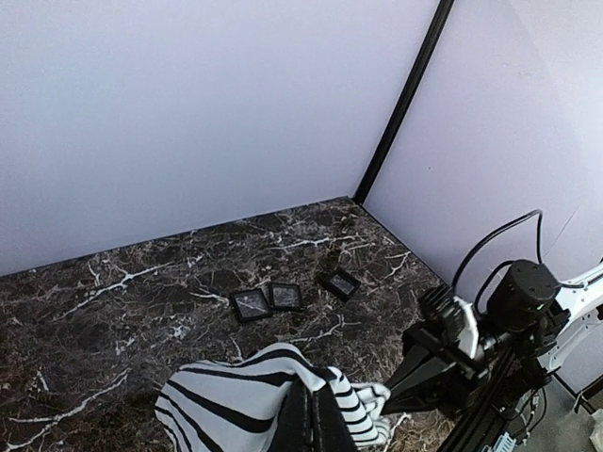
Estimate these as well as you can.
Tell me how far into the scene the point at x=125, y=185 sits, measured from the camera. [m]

Roughly 0.567 m from the viewpoint.

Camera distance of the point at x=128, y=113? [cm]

Approximately 48.6 cm.

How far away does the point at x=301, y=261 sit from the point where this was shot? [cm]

I'd estimate 77.5 cm.

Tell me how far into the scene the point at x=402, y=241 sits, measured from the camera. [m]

Close to 1.050 m.

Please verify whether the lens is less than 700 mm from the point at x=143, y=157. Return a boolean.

True

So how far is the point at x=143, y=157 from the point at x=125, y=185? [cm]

It comes to 6.6 cm.

